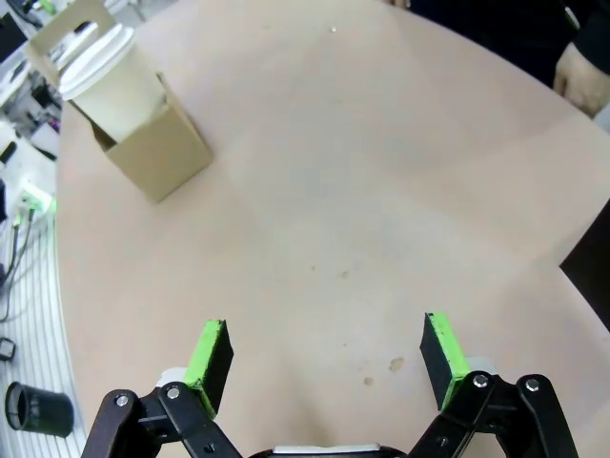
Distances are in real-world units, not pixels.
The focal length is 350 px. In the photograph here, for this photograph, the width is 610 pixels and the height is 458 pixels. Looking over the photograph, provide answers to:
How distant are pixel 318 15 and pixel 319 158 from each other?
1.004 ft

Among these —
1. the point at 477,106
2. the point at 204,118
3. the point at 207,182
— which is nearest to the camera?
the point at 477,106

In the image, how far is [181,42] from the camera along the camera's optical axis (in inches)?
22.70

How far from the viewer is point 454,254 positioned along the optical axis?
0.814 feet

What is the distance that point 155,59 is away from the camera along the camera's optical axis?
1.878 feet

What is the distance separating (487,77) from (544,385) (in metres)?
0.346

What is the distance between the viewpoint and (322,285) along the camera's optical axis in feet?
0.880

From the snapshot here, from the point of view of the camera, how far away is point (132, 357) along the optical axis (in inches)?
11.29

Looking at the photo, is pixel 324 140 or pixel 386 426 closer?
pixel 386 426

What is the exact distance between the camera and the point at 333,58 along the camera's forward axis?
401mm

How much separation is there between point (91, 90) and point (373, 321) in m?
0.306

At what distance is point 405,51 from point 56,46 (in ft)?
1.305

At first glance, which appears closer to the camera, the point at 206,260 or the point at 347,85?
the point at 206,260

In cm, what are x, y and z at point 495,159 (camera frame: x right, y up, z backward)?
(16.9, 6.8, -27.3)

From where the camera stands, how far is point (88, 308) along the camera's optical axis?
331 mm

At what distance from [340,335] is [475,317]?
9.9 centimetres

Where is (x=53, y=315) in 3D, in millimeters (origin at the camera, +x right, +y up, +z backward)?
(-493, -155, -544)

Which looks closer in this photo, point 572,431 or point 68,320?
point 572,431

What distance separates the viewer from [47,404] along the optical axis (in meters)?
0.398

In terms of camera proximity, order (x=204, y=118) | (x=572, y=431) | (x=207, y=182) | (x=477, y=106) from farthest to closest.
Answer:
(x=204, y=118)
(x=207, y=182)
(x=477, y=106)
(x=572, y=431)

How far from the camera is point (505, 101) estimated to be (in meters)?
0.298

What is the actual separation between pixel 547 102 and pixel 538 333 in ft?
0.793

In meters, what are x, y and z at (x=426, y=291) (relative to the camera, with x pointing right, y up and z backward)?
(0.089, -0.040, -0.242)
